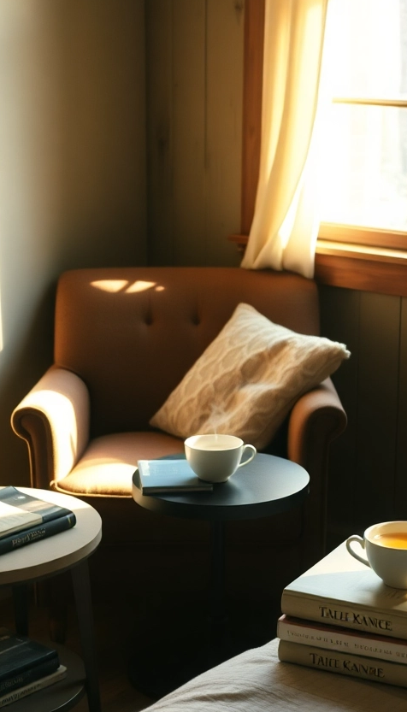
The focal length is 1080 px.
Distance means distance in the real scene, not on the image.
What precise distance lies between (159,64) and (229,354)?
3.73 feet

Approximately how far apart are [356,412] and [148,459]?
0.79 metres

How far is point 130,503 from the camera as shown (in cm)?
262

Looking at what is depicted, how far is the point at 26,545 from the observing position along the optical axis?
226 centimetres

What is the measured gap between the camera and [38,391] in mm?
2824

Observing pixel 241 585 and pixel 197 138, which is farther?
pixel 197 138

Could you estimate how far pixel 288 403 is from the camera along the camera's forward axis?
8.96 ft

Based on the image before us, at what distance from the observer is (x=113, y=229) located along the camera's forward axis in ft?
11.5

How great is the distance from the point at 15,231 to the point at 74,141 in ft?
1.24

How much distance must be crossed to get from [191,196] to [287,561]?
137 cm

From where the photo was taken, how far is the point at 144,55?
139 inches

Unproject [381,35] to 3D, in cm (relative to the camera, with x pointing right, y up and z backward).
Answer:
(51, 92, -304)

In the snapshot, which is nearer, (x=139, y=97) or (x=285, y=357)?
(x=285, y=357)

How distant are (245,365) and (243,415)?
0.18 m

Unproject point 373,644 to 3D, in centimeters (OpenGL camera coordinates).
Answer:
(20, -34, -126)

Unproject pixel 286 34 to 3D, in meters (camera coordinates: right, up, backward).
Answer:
(0.24, 0.94, -3.12)

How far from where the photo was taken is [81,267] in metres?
3.40

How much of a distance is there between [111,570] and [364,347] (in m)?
1.02

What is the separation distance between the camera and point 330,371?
275cm

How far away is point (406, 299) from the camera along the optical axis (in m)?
3.05
